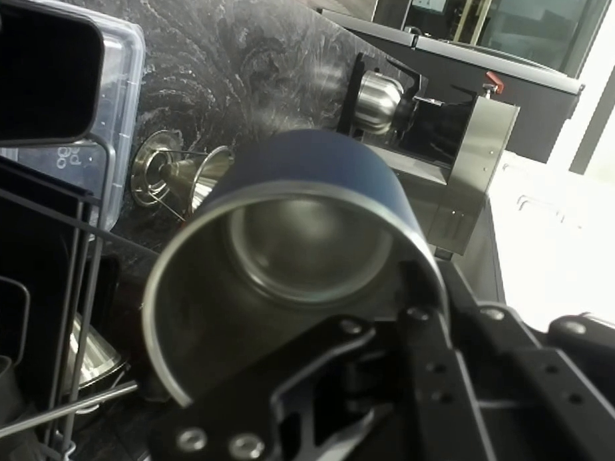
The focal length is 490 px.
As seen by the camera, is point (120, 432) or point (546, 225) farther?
point (546, 225)

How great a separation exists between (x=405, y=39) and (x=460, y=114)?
2.005 metres

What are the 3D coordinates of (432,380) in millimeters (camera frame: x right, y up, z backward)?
(24, -29, -91)

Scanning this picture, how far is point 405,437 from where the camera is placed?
0.279 ft

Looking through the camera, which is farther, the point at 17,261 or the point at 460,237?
the point at 460,237

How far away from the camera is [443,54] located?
121.22 inches

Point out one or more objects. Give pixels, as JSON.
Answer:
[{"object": "cup", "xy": [315, 157]}]

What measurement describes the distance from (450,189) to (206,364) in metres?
1.274

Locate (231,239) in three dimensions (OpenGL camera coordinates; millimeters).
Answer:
(-32, -4, -211)

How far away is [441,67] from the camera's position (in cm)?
310.6

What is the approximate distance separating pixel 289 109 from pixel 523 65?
2569 millimetres

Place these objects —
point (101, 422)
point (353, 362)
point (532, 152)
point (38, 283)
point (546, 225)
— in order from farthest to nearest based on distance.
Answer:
point (532, 152), point (546, 225), point (101, 422), point (38, 283), point (353, 362)

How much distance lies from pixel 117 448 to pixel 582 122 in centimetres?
482.2

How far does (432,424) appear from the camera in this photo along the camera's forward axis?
0.078m

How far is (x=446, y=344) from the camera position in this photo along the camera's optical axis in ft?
0.348

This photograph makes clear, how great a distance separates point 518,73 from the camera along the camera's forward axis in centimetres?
299.0

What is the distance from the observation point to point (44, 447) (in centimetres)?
33.9

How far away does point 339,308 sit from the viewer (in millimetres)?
217
